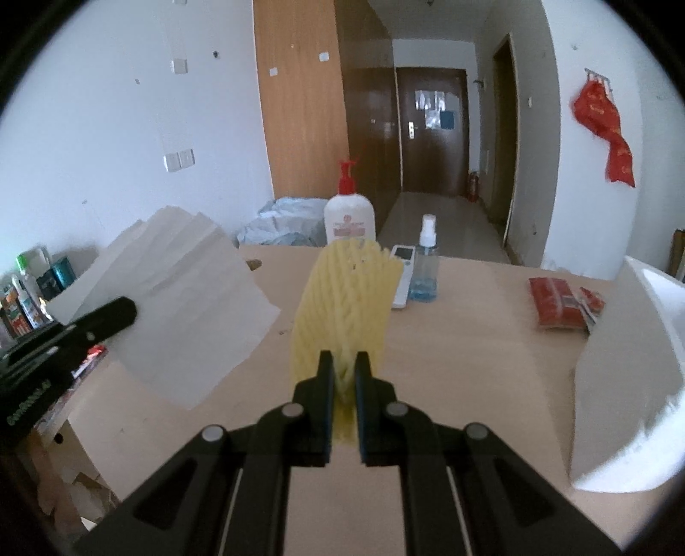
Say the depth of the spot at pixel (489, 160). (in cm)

255.5 centimeters

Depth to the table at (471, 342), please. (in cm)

30.5 centimeters

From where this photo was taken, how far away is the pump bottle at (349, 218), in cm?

39.1 centimeters

